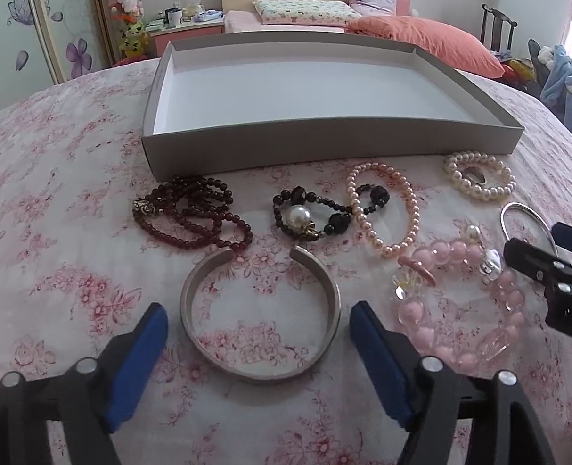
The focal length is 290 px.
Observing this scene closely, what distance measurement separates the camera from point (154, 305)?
0.340 feet

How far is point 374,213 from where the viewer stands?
159 millimetres

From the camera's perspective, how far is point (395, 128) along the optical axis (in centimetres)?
16.8

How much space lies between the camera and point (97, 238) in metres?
0.136

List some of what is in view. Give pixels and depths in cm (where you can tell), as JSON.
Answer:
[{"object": "chunky pink bead bracelet", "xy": [468, 303]}, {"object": "floral bedspread", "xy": [25, 303], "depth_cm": 10.5}, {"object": "shallow grey cardboard box", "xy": [331, 148], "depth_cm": 17.3}, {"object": "pink pearl strand", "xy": [386, 209]}, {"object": "wide silver cuff", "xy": [261, 318], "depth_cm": 11.9}]

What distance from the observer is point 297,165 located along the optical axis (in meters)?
0.178

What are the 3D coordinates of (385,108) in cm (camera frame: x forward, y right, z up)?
(23.3, 9.1, 11.0)

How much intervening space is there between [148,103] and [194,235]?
0.311 feet

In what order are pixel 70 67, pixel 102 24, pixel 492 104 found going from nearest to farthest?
pixel 492 104
pixel 70 67
pixel 102 24

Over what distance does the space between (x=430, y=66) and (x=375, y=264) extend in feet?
1.043

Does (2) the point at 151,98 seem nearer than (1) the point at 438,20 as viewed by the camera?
Yes

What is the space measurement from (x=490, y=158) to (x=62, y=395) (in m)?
0.301

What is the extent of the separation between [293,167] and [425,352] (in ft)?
0.419

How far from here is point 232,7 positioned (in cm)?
152.4

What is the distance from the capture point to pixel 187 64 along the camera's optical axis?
268 mm

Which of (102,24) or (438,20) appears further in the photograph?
(438,20)

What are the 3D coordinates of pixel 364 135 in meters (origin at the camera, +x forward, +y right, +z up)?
(0.168, 0.049, 0.060)

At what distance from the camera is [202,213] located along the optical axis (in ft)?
0.481
